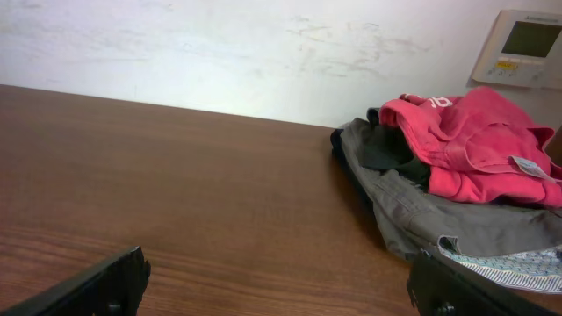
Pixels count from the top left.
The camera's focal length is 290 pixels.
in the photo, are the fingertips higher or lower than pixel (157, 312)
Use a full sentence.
In the photo, the fingertips appear higher than pixel (157, 312).
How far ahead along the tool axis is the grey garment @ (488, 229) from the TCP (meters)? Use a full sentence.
The fingertips would draw level with the grey garment @ (488, 229) after a forward move of 0.179 m.
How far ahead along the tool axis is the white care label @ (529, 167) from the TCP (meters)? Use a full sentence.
The fingertips would draw level with the white care label @ (529, 167) after a forward move of 0.214 m.
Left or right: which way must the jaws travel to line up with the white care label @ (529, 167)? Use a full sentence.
Measured against the claw, the white care label @ (529, 167) lies right.
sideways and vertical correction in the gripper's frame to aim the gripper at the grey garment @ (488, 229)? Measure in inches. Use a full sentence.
In the gripper frame, pointing the fingers straight at the grey garment @ (488, 229) calls for a shift of 9.1 in to the right and 5.1 in down.
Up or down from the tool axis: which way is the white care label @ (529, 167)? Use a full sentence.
In the gripper's frame, pointing straight at the white care label @ (529, 167) requires the gripper to move down.
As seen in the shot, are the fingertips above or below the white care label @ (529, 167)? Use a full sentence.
In the shot, the fingertips are below the white care label @ (529, 167).
